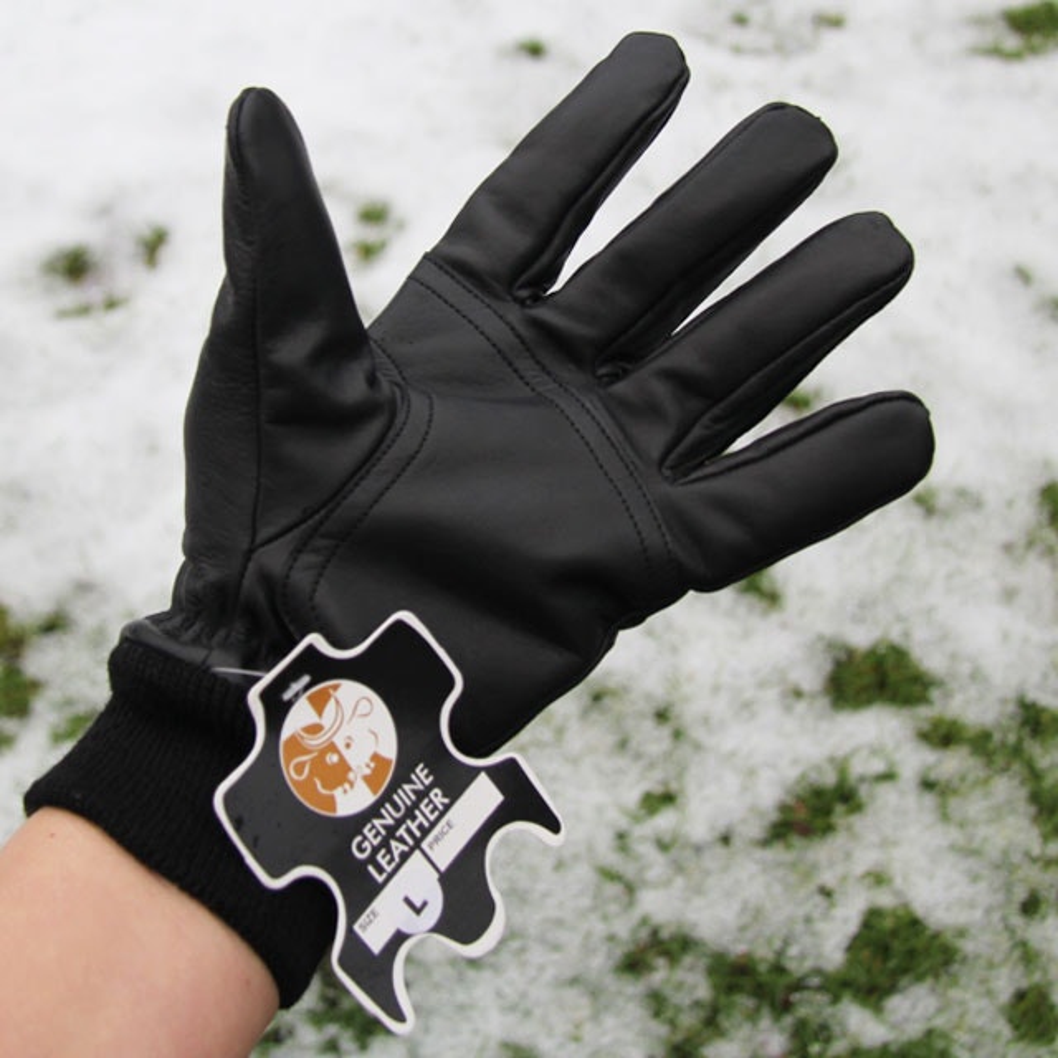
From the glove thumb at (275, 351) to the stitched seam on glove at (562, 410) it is 85 mm.
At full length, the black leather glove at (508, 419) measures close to 272 mm.
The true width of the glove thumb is 40 mm.
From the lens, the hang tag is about 390 mm away.
